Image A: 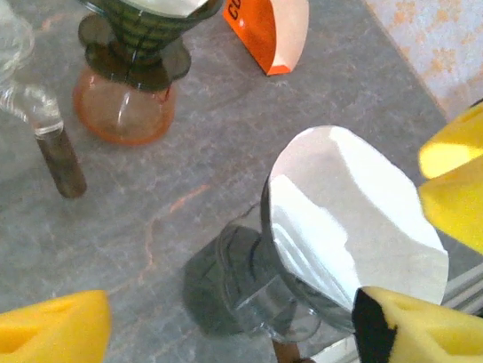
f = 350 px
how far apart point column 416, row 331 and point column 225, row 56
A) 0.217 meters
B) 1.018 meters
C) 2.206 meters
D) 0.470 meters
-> D)
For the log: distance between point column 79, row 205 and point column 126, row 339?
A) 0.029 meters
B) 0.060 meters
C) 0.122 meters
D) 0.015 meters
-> C)
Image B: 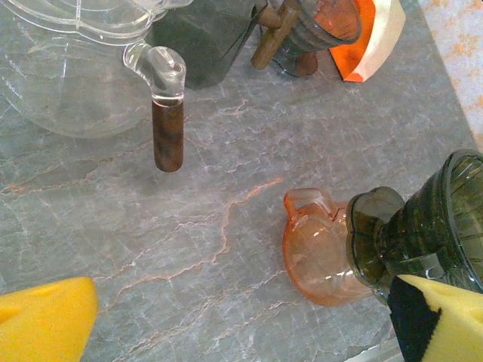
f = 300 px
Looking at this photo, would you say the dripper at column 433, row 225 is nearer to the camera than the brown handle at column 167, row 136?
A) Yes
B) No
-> A)
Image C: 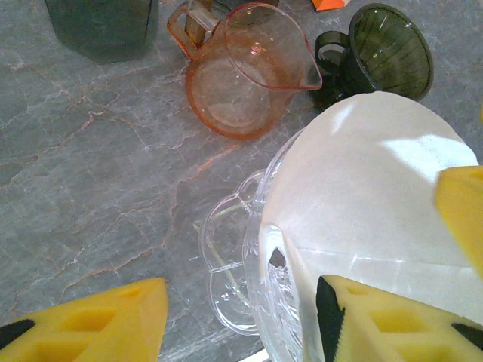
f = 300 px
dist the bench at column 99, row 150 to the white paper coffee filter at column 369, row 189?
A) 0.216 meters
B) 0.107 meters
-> A)
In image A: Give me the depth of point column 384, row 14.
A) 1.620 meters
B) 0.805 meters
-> B)
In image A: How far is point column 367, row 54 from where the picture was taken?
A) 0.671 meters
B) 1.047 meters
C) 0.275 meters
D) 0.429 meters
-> A)
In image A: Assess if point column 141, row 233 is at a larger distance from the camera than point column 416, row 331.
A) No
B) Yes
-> B)
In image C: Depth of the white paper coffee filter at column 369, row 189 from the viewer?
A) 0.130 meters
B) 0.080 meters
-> A)
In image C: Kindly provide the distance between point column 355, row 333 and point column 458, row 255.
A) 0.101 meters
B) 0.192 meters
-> A)
